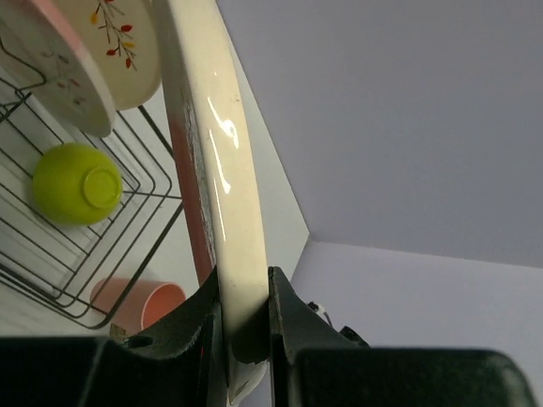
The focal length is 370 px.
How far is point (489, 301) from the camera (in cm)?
94.5
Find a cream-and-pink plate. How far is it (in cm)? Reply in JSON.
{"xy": [44, 39], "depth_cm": 29.8}
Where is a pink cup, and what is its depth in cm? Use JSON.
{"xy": [159, 305], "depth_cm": 56.1}
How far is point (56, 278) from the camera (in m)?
0.504
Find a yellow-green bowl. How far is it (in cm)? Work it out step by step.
Location: (77, 183)
Opposite edges: (77, 144), (77, 224)
Apparent span = 224 − 144 = 80 px
Real span ≈ 10.0 cm
Distance from the camera = focal length × real span ÷ apparent span = 370 × 10.0 ÷ 80 = 46.2 cm
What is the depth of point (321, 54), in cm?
72.2
